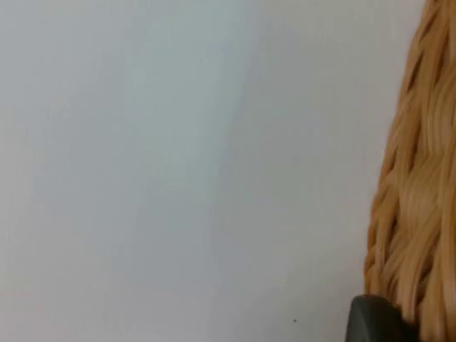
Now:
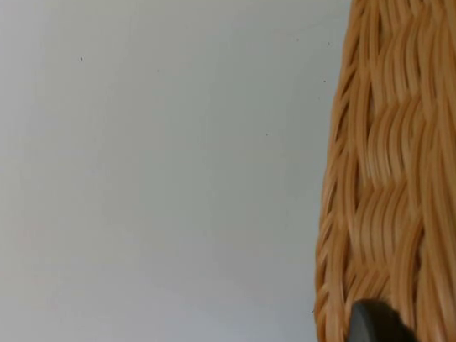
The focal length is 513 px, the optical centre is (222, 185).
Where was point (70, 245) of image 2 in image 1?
[51, 159]
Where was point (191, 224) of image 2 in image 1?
[259, 102]
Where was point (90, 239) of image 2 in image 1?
[83, 144]
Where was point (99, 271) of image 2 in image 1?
[109, 198]
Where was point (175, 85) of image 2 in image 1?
out of view
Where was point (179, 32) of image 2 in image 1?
out of view
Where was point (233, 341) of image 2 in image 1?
[344, 285]
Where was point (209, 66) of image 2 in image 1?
out of view
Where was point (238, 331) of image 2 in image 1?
[350, 269]
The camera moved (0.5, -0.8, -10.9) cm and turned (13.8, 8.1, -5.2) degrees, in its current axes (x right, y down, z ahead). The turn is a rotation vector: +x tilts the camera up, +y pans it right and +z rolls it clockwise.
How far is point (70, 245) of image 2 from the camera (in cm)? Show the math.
In image 1: (51, 159)
Lens distortion: small
With the camera's turn undone = (51, 159) rotated by (-13.8, -8.1, 5.2) degrees = (-40, 266)
Disparity in x = -40 - 70 = -110 px
Pixels from centre = -40 - 222 = -262 px
Depth = (focal length × move right - pixels from centre × move ahead) / disparity = (513 × 0.5 - (-262) × (-10.9)) / (-110) = (256.5 - 2855.8) / (-110) = -2599.3 / (-110) = 23.6 cm
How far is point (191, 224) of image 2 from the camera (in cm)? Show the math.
In image 1: (259, 102)
Lens distortion: small
With the camera's turn undone = (259, 102) rotated by (-13.8, -8.1, 5.2) degrees = (188, 227)
Disparity in x = 188 - 191 = -3 px, too small to triangulate
Depth ≈ 25.6 cm
